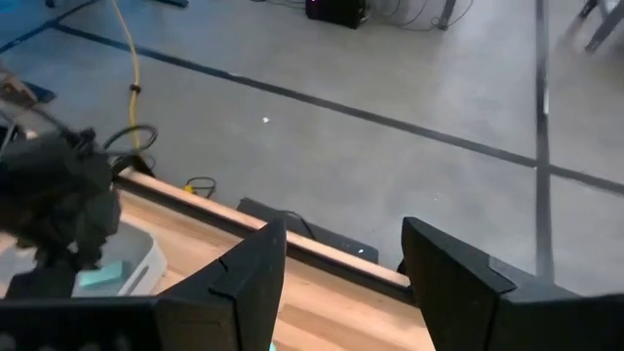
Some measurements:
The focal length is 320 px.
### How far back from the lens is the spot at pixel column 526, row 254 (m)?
~1.5 m

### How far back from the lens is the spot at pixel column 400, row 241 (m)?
~1.5 m

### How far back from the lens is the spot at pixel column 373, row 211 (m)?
~1.6 m

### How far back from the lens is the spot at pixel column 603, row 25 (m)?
~2.4 m

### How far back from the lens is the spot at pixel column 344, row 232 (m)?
~1.5 m

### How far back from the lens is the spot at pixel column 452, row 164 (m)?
~1.8 m

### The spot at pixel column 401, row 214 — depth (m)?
~1.6 m

